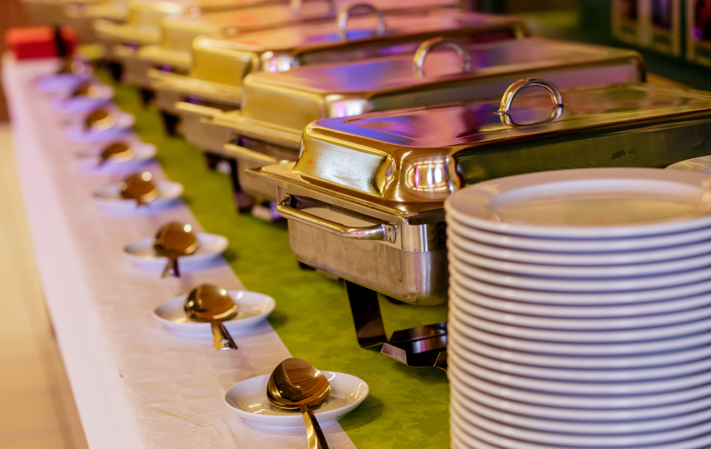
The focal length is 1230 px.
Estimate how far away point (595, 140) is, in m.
1.36
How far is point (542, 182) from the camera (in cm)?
113.0
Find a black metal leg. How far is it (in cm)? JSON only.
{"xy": [366, 315], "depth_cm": 142.5}
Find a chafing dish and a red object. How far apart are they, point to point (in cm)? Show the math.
Chafing dish: at (395, 90), depth ≈ 163.7 cm
Red object: at (38, 41), depth ≈ 373.4 cm
Gap in the image plane ≈ 108.2 cm
Depth gap = 373.4 - 163.7 = 209.7 cm
Total distance = √(gap in the image plane² + depth gap²) = √(108.2² + 209.7²) = 236.0 cm
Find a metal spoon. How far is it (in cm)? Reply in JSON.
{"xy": [213, 312], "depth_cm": 149.9}
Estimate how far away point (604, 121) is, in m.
1.38
